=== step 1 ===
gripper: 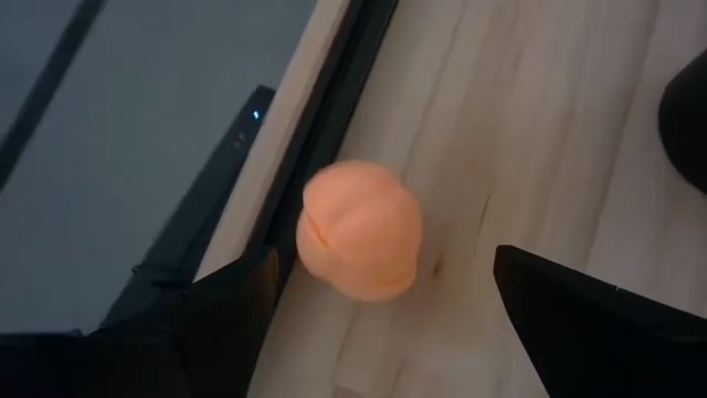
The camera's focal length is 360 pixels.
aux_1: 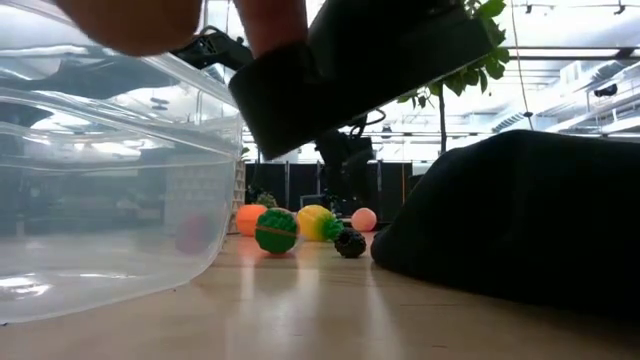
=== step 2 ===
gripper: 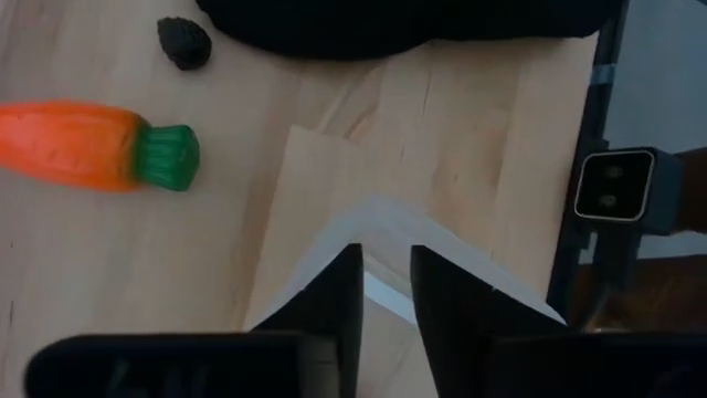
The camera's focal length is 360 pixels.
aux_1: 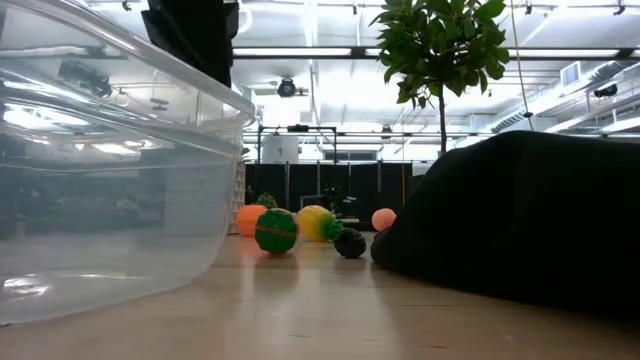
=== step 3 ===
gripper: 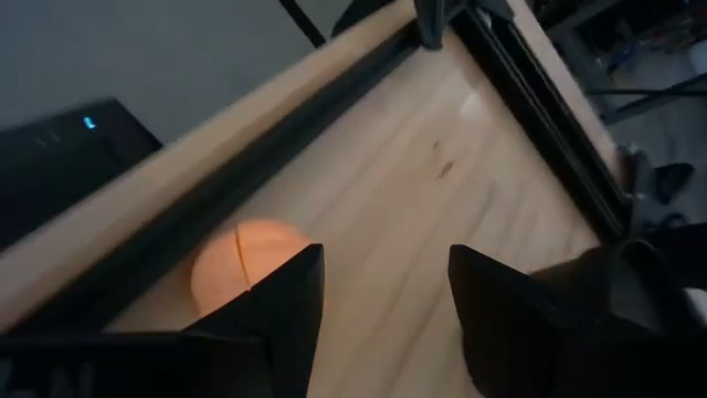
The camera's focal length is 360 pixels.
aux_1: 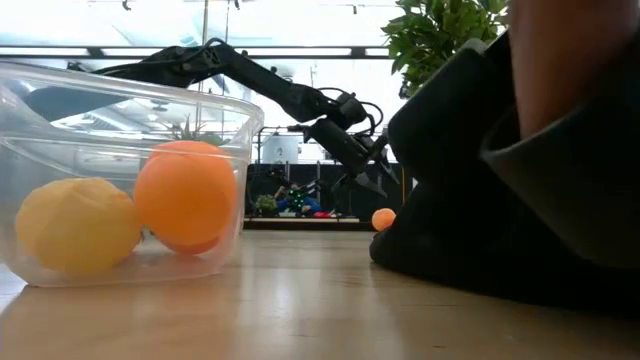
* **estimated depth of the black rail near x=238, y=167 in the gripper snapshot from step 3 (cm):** 16.3
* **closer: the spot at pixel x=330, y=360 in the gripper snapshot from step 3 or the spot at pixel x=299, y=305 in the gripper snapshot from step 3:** spot at pixel x=299, y=305 in the gripper snapshot from step 3
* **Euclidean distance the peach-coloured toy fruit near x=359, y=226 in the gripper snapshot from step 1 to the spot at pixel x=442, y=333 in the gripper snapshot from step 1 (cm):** 6.5
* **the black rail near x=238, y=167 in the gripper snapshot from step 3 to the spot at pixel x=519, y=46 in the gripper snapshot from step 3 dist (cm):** 32.1
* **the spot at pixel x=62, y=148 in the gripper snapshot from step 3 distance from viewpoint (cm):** 42.9
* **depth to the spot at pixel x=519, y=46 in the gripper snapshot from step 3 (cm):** 35.4
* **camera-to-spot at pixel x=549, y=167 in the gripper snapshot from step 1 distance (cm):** 16.8
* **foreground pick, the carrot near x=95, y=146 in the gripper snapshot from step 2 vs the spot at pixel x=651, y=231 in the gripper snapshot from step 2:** carrot near x=95, y=146 in the gripper snapshot from step 2
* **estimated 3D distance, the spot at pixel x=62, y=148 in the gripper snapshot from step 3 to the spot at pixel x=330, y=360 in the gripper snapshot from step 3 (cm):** 44.8
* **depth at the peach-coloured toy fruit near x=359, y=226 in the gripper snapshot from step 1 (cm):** 12.8
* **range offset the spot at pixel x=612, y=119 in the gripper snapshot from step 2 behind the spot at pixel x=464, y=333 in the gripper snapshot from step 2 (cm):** 19.2
